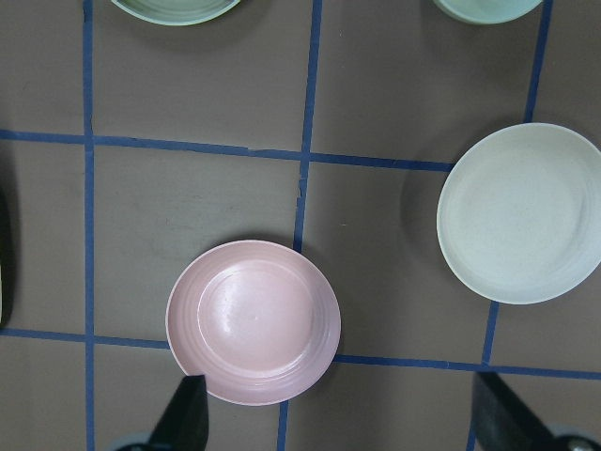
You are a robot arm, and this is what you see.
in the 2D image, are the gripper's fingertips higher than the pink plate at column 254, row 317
no
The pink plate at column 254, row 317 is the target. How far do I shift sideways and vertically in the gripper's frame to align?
left 2.9 in, then down 3.6 in
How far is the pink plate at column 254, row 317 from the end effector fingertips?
14.6 in
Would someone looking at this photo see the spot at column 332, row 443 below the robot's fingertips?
yes
